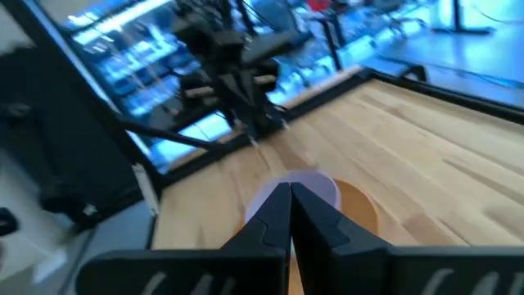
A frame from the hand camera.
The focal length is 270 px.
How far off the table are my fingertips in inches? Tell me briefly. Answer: The fingertips are 11.2 inches off the table.
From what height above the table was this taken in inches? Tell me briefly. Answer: The camera is 14.0 inches above the table.
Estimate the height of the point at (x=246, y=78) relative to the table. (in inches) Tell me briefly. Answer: Relative to the table, the height of the point at (x=246, y=78) is 9.6 inches.
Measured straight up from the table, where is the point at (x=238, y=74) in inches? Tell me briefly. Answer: The point at (x=238, y=74) is 10.0 inches above the table.
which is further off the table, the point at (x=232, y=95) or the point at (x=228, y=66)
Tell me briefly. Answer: The one that's higher is the point at (x=228, y=66).
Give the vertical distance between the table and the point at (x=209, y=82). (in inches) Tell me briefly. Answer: Measured up from the table, the point at (x=209, y=82) is at 10.4 inches.
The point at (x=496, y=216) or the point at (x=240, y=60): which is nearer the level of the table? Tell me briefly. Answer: Of the point at (x=496, y=216) and the point at (x=240, y=60), the point at (x=496, y=216) is lower.
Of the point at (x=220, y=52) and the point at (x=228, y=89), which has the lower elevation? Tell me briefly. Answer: Of the point at (x=220, y=52) and the point at (x=228, y=89), the point at (x=228, y=89) is lower.
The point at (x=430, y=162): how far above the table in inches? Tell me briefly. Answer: Relative to the table, the height of the point at (x=430, y=162) is 0.0 inches.
